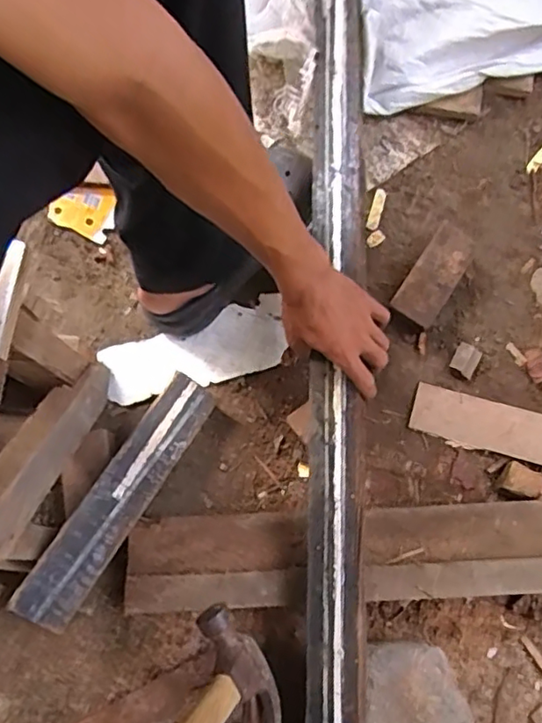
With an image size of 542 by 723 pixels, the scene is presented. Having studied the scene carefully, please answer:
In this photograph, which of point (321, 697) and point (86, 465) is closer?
point (321, 697)

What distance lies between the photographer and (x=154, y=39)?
35.0 centimetres

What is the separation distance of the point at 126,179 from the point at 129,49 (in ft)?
0.67

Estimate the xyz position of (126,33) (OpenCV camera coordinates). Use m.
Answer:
(-0.073, -0.168, 0.337)

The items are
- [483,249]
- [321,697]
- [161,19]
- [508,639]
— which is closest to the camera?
[161,19]

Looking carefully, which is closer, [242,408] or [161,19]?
[161,19]

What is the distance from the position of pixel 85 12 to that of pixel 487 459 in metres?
0.58

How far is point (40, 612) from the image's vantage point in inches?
22.87

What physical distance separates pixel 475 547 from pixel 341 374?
0.809 ft

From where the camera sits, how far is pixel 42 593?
587mm

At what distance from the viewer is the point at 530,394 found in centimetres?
69.6

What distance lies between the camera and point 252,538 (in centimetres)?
63.9

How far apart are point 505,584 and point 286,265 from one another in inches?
15.92

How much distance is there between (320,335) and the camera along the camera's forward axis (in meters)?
0.58

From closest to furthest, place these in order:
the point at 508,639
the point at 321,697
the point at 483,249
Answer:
the point at 321,697 < the point at 508,639 < the point at 483,249

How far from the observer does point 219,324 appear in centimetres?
78.6

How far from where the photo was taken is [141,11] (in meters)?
0.34

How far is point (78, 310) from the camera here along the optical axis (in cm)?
80.0

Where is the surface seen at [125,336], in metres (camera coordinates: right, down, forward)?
(-0.181, -0.026, 0.780)

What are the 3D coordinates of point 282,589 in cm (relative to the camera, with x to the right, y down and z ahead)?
(1.3, 24.5, 60.7)

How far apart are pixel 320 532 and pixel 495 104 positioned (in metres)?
0.63

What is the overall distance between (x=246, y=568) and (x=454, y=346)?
1.218 feet
